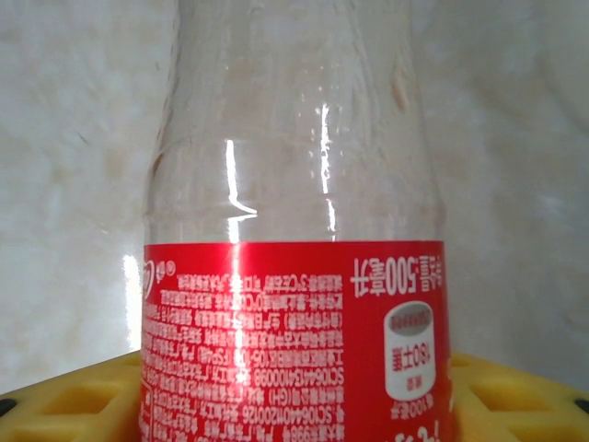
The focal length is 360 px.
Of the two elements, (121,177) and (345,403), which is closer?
(345,403)

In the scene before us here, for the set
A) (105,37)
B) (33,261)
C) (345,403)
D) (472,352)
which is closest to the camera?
(345,403)

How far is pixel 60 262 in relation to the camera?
0.734 feet

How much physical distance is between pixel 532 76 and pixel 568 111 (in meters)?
0.033

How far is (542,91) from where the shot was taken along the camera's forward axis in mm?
237

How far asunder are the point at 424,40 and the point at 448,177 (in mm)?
103

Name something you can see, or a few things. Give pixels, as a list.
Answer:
- clear red-labelled bottle [294,305]

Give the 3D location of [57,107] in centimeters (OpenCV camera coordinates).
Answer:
(-16.8, -8.3, 25.3)

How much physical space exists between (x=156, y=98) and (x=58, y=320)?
0.157 metres

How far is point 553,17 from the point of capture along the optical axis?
245 millimetres

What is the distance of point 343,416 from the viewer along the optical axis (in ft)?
0.174

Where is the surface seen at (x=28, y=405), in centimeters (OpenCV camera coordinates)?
(-4.6, 3.1, 6.2)

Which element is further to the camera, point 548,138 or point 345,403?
point 548,138

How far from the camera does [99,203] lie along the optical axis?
233 millimetres

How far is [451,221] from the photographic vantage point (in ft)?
0.717

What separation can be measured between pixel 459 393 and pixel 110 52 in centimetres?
30.1

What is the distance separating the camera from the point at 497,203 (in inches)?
8.65

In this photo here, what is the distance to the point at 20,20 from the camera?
0.900ft
